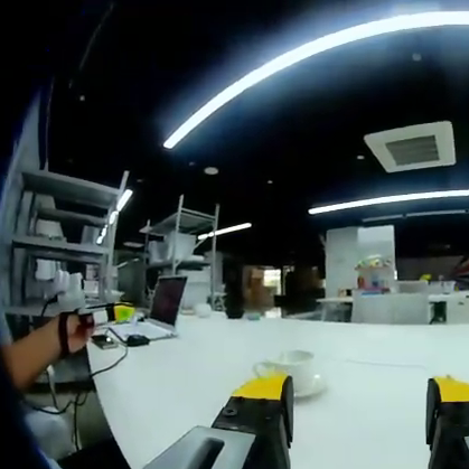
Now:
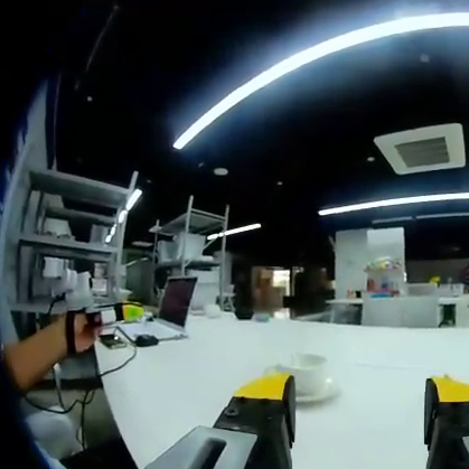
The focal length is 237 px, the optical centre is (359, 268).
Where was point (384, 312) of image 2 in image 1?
[375, 310]
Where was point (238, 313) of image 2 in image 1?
[229, 313]
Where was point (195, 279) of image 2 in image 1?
[185, 278]
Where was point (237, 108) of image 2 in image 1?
[229, 105]
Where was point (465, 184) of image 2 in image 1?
[455, 182]
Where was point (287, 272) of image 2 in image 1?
[277, 272]
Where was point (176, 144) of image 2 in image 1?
[166, 144]
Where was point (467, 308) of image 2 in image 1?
[458, 305]
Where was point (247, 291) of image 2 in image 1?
[238, 291]
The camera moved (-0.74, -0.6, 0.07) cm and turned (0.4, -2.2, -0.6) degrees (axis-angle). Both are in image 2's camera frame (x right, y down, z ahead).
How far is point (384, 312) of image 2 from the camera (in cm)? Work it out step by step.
In image 1: (375, 310)
Lens distortion: small
Without the rotation = (375, 310) rotated by (-0.4, 2.2, 0.6) degrees = (384, 312)
Disparity in x = 384 - 384 = 0 px, too small to triangulate
Estimated depth ≈ 132.9 cm
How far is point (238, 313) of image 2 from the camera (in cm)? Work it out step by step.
In image 1: (229, 313)
Lens distortion: too large to triangulate
Estimated depth ≈ 136.7 cm
